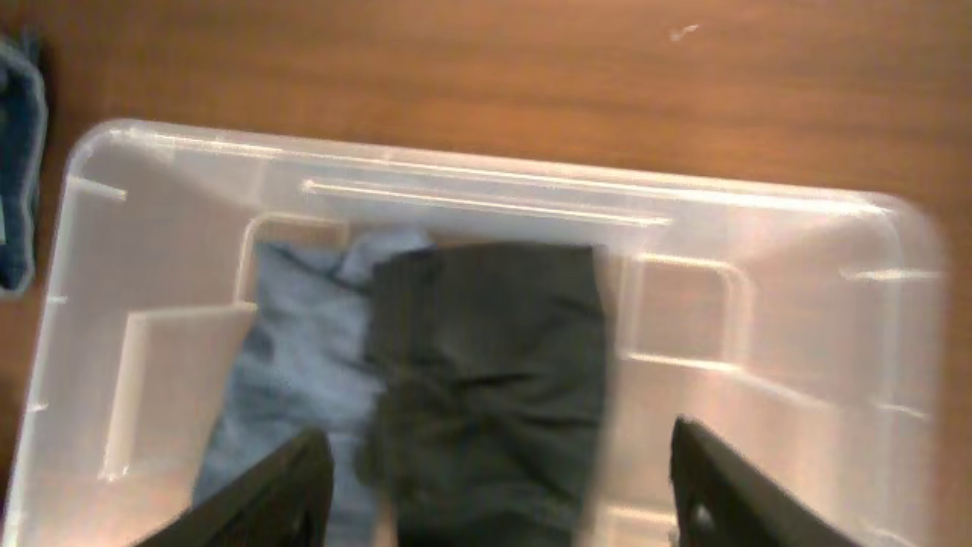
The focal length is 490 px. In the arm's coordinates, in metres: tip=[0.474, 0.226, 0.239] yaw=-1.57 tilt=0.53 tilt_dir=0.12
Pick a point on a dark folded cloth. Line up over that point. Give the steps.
Dark folded cloth: at (486, 379)
Where the gripper would land: (505, 362)
Offset right in the image ≈ -0.011 m
Offset up in the image ≈ -0.010 m
Image right, in the arm's axes = (cos(yaw), sin(yaw)) = (cos(-1.57), sin(-1.57)) = (0.001, -1.000)
Image up, in the arm's axes = (-sin(yaw), cos(yaw)) = (1.000, 0.001)
Move = offset right × image right + offset up × image up = -0.011 × (0.001, -1.000) + (-0.010) × (1.000, 0.001) = (-0.010, 0.011) m
Target = tip + move = (0.474, 0.226) + (-0.010, 0.011) = (0.464, 0.237) m
Distance to move = √((-0.010)² + 0.011²) = 0.015 m
Lined up before the move (within 0.02 m)? 0.015 < 0.02, so yes
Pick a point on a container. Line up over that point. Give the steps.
Container: at (501, 180)
Where the gripper would land: (505, 362)
Offset right in the image ≈ 0.000 m
Offset up in the image ≈ 0.088 m
Image right, in the arm's axes = (cos(yaw), sin(yaw)) = (cos(-1.57), sin(-1.57)) = (0.001, -1.000)
Image up, in the arm's axes = (-sin(yaw), cos(yaw)) = (1.000, 0.001)
Move = offset right × image right + offset up × image up = 0.000 × (0.001, -1.000) + 0.088 × (1.000, 0.001) = (0.088, 0.000) m
Target = tip + move = (0.474, 0.226) + (0.088, 0.000) = (0.562, 0.226) m
Distance to move = √(0.088² + 0.000²) = 0.088 m
Lined up before the move (within 0.02 m)? 0.088 ≥ 0.02, so no
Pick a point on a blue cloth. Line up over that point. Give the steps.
Blue cloth: at (289, 379)
Where the gripper would land: (505, 362)
Offset right in the image ≈ -0.132 m
Offset up in the image ≈ -0.012 m
Image right, in the arm's axes = (cos(yaw), sin(yaw)) = (cos(-1.57), sin(-1.57)) = (0.001, -1.000)
Image up, in the arm's axes = (-sin(yaw), cos(yaw)) = (1.000, 0.001)
Move = offset right × image right + offset up × image up = -0.132 × (0.001, -1.000) + (-0.012) × (1.000, 0.001) = (-0.012, 0.132) m
Target = tip + move = (0.474, 0.226) + (-0.012, 0.132) = (0.462, 0.358) m
Distance to move = √((-0.012)² + 0.132²) = 0.133 m
Lined up before the move (within 0.02 m)? 0.133 ≥ 0.02, so no
